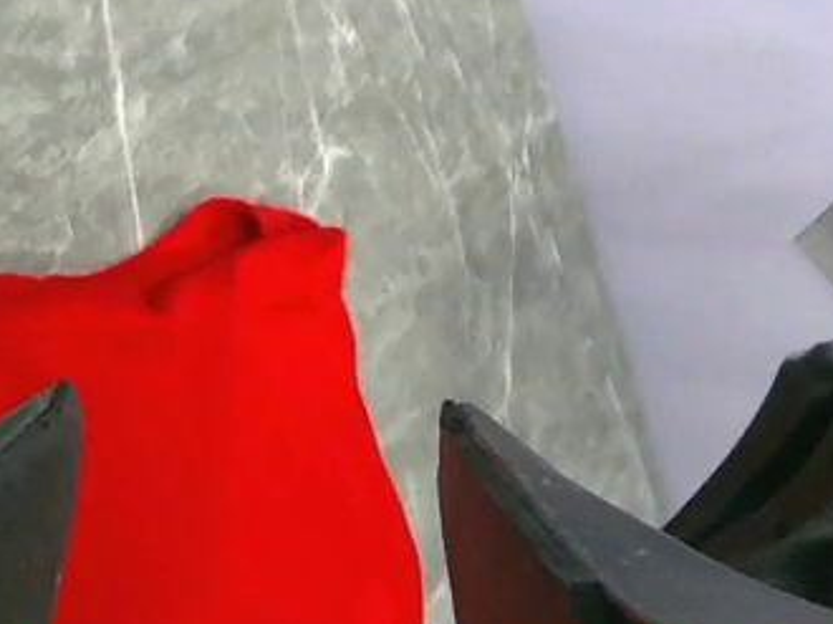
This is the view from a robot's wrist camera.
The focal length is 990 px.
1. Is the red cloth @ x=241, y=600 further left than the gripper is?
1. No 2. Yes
2. Yes
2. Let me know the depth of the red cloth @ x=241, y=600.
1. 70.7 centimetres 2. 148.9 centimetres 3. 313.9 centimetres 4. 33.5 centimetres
4. 33.5 centimetres
